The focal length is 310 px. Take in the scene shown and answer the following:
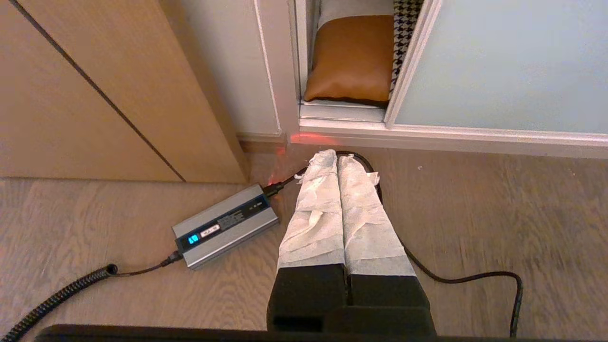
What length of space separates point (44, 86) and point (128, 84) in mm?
134

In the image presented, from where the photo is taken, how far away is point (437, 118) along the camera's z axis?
73.0 cm

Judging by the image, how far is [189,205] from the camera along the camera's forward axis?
2.563 feet

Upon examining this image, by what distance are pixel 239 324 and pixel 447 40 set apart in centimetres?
68.6

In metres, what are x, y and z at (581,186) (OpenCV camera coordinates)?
(0.707, 0.034, 0.778)

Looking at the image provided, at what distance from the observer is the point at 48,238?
0.755 m

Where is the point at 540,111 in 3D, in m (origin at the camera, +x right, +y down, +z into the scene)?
(0.528, -0.138, 0.683)

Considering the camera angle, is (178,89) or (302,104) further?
(302,104)

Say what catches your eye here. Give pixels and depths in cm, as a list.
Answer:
- power brick (225, 225): 70.1 cm

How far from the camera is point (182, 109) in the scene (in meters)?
0.506

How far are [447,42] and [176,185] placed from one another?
2.277 ft

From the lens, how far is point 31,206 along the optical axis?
79.3cm

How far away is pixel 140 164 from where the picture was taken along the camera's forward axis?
0.694 m

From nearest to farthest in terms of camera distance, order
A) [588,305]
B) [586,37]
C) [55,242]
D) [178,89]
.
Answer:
[178,89] → [586,37] → [588,305] → [55,242]

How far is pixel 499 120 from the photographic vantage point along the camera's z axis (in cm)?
72.2

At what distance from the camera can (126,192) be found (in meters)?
0.801

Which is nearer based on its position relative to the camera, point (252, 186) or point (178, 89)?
point (178, 89)

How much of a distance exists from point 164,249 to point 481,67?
786mm
